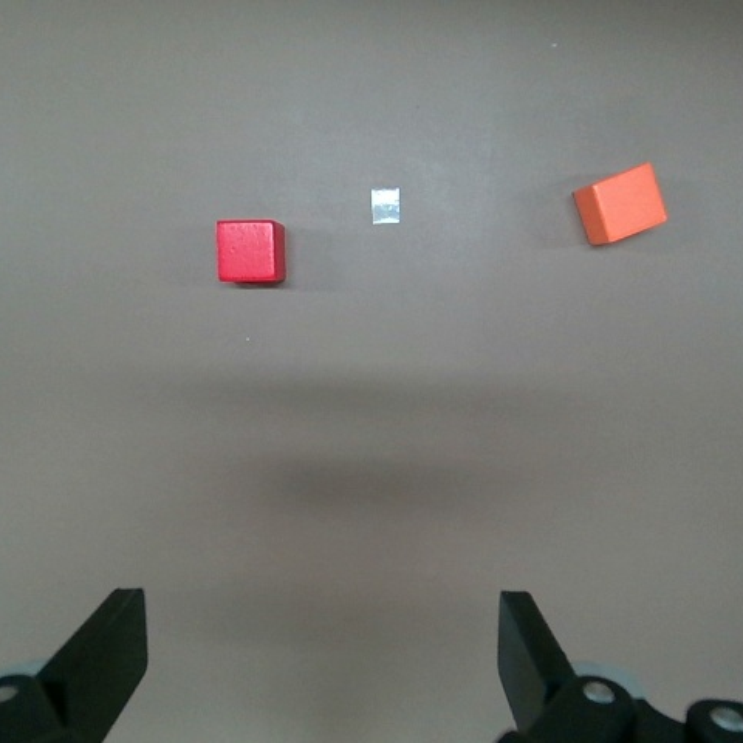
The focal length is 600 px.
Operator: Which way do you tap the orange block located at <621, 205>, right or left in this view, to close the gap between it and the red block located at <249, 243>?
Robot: Left.
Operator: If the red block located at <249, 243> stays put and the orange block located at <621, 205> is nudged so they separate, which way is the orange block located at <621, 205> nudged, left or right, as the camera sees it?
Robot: Right.
